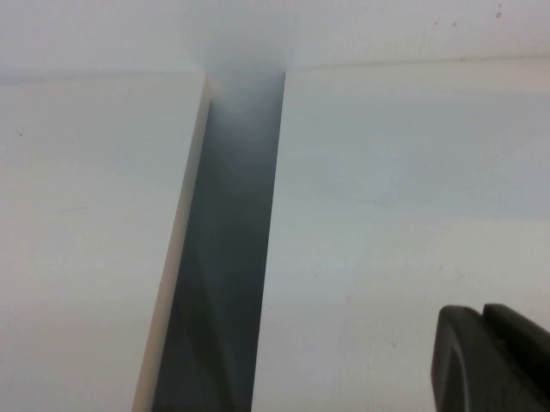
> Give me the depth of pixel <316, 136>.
49 cm
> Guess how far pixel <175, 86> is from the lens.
59 cm
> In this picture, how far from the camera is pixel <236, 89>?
62 cm
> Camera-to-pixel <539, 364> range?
9 cm
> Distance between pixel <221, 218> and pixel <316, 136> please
31 cm
